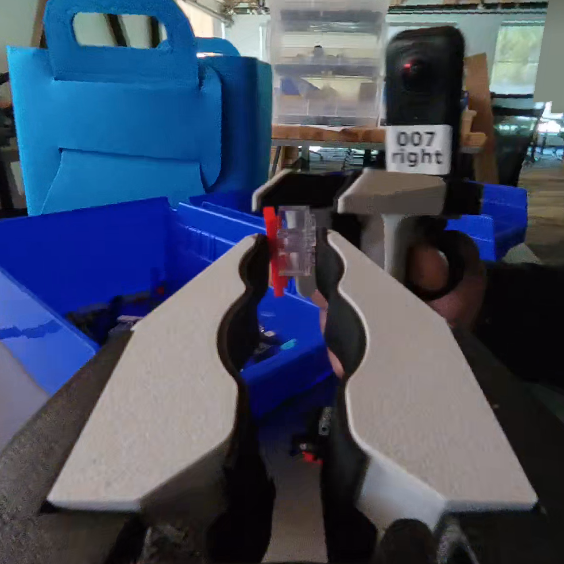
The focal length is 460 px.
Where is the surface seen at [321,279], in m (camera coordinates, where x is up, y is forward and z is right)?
(0.001, 0.125, 0.011)

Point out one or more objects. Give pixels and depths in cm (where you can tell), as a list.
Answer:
- clear lego brick [298,243]
- blue parts bin [48,261]: 45.6 cm

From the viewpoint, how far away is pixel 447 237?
240 mm

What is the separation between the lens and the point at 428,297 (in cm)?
22.9

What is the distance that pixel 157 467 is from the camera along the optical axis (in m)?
0.068

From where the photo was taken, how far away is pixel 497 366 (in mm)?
86

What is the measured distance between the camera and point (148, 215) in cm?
52.2

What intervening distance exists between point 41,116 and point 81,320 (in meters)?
0.316

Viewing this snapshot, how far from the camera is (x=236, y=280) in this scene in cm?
11.0

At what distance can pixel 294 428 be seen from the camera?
32.4 centimetres

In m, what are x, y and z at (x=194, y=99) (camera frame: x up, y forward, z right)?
(0.219, 0.558, -0.105)

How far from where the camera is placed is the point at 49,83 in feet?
1.900
